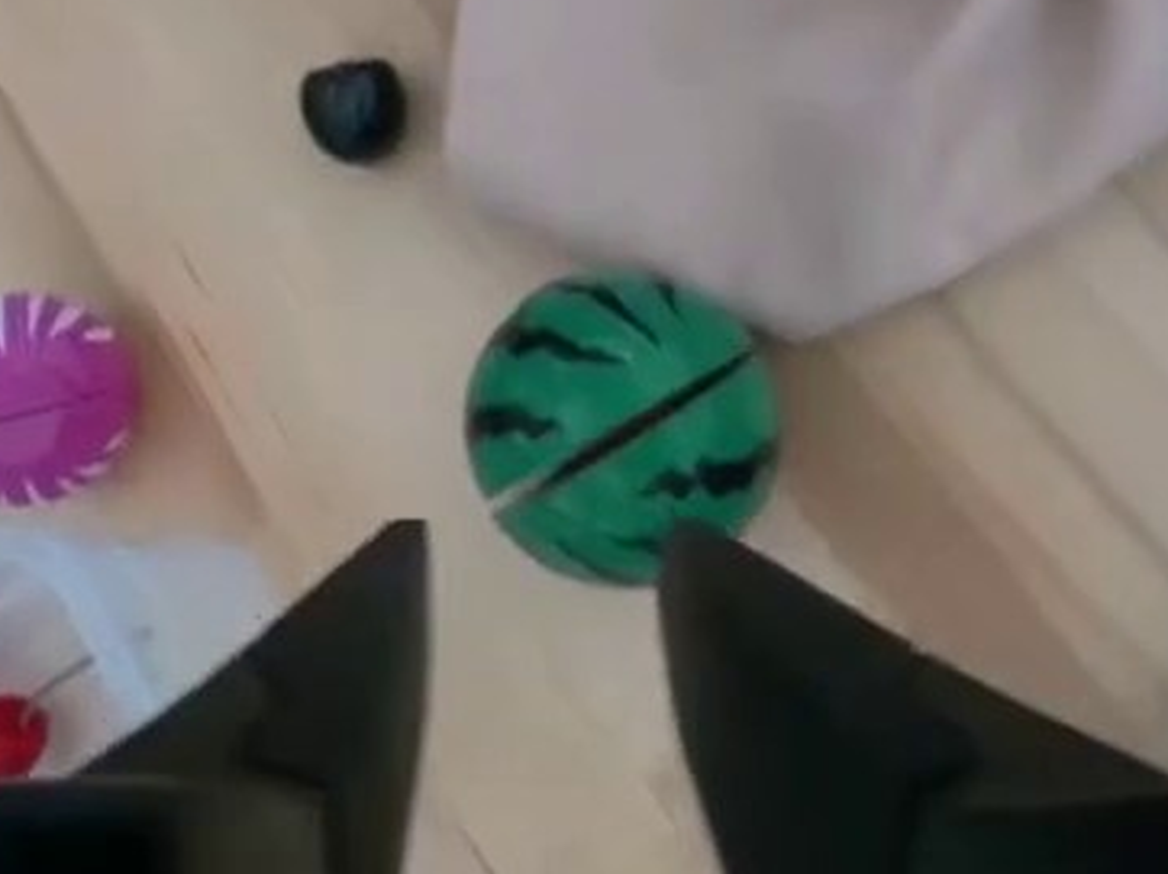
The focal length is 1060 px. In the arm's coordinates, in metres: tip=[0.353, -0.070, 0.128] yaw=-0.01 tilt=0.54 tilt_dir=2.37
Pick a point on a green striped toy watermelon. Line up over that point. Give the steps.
Green striped toy watermelon: pixel (621, 401)
Going straight down, the gripper lands at: (710, 489)
Offset right in the picture ≈ -0.015 m
Offset up in the picture ≈ 0.016 m
Picture right, in the arm's axes = (cos(yaw), sin(yaw)) = (cos(-0.01), sin(-0.01)) = (1.000, -0.010)
Picture up, in the arm's axes = (-sin(yaw), cos(yaw)) = (0.010, 1.000)
Move = offset right * picture right + offset up * picture up = -0.015 * (1.000, -0.010) + 0.016 * (0.010, 1.000) = (-0.015, 0.016) m
Goal = tip + move = (0.353, -0.070) + (-0.015, 0.016) = (0.338, -0.054) m
Distance to move = sqrt((-0.015)^2 + 0.016^2) = 0.022 m
Lined up before moving (within 0.02 m)? 0.022 >= 0.02, so no
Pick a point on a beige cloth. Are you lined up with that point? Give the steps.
Beige cloth: pixel (837, 33)
Going straight down, the gripper lands at: (710, 489)
Offset right in the picture ≈ 0.020 m
Offset up in the picture ≈ 0.085 m
Picture right, in the arm's axes = (cos(yaw), sin(yaw)) = (cos(-0.01), sin(-0.01)) = (1.000, -0.010)
Picture up, in the arm's axes = (-sin(yaw), cos(yaw)) = (0.010, 1.000)
Move = offset right * picture right + offset up * picture up = 0.020 * (1.000, -0.010) + 0.085 * (0.010, 1.000) = (0.021, 0.085) m
Goal = tip + move = (0.353, -0.070) + (0.021, 0.085) = (0.374, 0.015) m
Distance to move = sqrt(0.021^2 + 0.085^2) = 0.088 m
Lined up (within 0.02 m)? 0.088 >= 0.02, so no
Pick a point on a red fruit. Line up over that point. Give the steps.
Red fruit: pixel (4, 730)
Going straight down, the gripper lands at: (710, 489)
Offset right in the picture ≈ -0.198 m
Offset up in the picture ≈ -0.078 m
Picture right, in the arm's axes = (cos(yaw), sin(yaw)) = (cos(-0.01), sin(-0.01)) = (1.000, -0.010)
Picture up, in the arm's axes = (-sin(yaw), cos(yaw)) = (0.010, 1.000)
Move = offset right * picture right + offset up * picture up = -0.198 * (1.000, -0.010) + (-0.078) * (0.010, 1.000) = (-0.199, -0.076) m
Goal = tip + move = (0.353, -0.070) + (-0.199, -0.076) = (0.154, -0.146) m
Distance to move = sqrt((-0.199)^2 + (-0.076)^2) = 0.213 m
Lined up before moving (within 0.02 m)? 0.213 >= 0.02, so no
